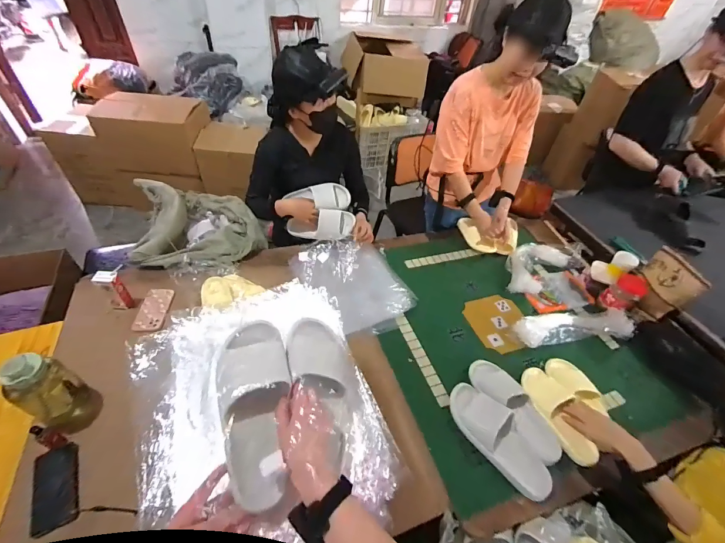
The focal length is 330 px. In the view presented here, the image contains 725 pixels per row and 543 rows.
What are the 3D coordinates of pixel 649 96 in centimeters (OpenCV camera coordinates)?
(141.2, -86.4, 164.0)

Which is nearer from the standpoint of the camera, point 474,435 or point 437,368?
point 474,435

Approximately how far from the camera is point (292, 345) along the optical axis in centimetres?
60.8

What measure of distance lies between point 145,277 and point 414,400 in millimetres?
1037

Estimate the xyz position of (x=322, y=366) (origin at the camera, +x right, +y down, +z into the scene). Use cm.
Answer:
(-7.5, 17.6, 61.5)

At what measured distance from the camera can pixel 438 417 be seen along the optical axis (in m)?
0.904

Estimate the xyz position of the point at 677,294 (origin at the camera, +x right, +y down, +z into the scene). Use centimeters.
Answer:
(113.2, 8.2, 120.0)

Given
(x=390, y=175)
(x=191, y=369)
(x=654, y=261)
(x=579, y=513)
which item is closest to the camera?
(x=191, y=369)

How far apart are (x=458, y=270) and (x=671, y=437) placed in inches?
34.36

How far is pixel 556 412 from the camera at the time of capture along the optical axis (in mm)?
944

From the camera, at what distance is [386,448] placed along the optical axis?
587 millimetres

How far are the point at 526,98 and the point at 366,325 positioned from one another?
3.515ft

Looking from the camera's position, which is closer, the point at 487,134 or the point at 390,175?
the point at 487,134

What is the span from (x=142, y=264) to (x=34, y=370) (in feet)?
1.833

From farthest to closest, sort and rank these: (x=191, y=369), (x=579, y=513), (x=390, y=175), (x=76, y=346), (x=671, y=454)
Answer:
1. (x=390, y=175)
2. (x=671, y=454)
3. (x=76, y=346)
4. (x=579, y=513)
5. (x=191, y=369)

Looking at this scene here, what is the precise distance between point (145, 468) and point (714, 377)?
5.257 ft

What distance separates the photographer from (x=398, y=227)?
2.164 m

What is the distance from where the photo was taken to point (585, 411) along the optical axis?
0.931 meters

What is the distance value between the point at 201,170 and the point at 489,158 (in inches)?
72.39

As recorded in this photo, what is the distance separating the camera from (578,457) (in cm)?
88.7

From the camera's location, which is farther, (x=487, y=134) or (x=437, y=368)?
(x=487, y=134)

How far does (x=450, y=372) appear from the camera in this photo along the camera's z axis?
1.001 meters

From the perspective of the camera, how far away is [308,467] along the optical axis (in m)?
0.452
